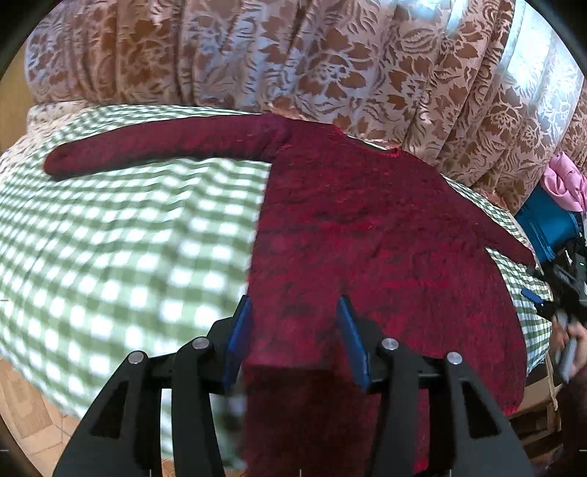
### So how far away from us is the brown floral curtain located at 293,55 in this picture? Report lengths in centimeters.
34.8

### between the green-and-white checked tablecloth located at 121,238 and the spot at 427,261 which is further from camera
spot at 427,261

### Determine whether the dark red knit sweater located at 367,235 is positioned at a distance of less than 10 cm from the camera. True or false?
False.

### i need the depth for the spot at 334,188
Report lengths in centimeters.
27.1

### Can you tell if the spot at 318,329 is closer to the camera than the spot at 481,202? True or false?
True.

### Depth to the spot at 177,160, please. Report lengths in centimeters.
25.8

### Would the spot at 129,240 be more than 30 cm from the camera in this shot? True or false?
False.

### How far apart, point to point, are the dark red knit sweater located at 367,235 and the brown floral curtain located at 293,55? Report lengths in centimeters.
41.3

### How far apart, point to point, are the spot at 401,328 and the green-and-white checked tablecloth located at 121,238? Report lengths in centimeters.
25.3

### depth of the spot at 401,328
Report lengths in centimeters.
15.8

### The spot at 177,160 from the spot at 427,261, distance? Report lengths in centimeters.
33.6

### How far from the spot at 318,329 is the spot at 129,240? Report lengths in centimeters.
17.2

